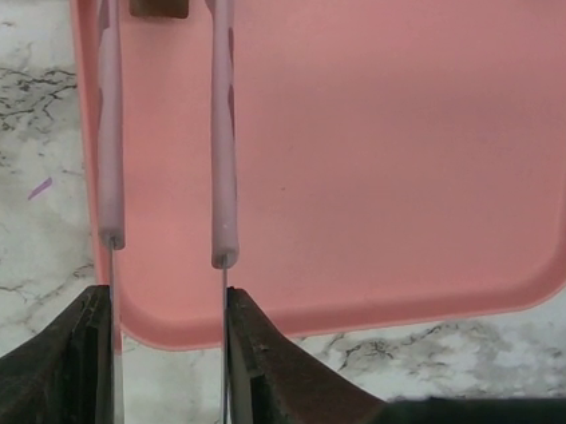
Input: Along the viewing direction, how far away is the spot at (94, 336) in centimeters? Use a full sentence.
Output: The picture puts the spot at (94, 336) at a depth of 10.4 centimeters.
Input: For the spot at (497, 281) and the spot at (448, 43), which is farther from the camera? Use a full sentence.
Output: Between the spot at (497, 281) and the spot at (448, 43), the more distant from the lens is the spot at (497, 281).
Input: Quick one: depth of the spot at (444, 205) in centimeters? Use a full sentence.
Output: In camera coordinates, the spot at (444, 205) has a depth of 27.1 centimeters.
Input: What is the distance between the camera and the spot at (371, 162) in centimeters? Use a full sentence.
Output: Looking through the camera, the spot at (371, 162) is about 25.5 centimeters away.
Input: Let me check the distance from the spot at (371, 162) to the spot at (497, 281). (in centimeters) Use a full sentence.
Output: A straight line from the spot at (371, 162) to the spot at (497, 281) would be 8.9 centimeters long.
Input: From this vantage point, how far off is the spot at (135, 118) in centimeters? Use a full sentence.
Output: From the lens, the spot at (135, 118) is about 22.1 centimeters away.
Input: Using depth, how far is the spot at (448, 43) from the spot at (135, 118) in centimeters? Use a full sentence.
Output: The distance from the spot at (448, 43) to the spot at (135, 118) is 13.2 centimeters.
